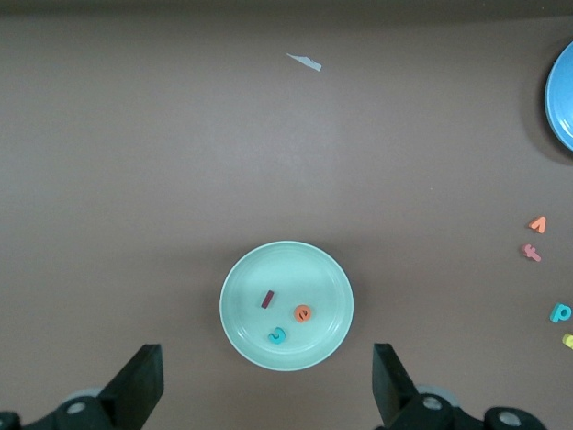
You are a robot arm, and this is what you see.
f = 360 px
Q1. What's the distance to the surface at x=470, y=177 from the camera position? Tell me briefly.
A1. Maybe 21.3 inches.

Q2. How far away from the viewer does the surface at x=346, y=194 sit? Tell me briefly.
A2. Roughly 21.2 inches from the viewpoint.

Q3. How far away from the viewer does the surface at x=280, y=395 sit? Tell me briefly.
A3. That's 22.0 inches.

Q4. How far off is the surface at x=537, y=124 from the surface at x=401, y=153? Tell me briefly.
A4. ~8.5 inches

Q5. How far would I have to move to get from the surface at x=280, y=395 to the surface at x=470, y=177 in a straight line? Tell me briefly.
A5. Just about 17.8 inches.

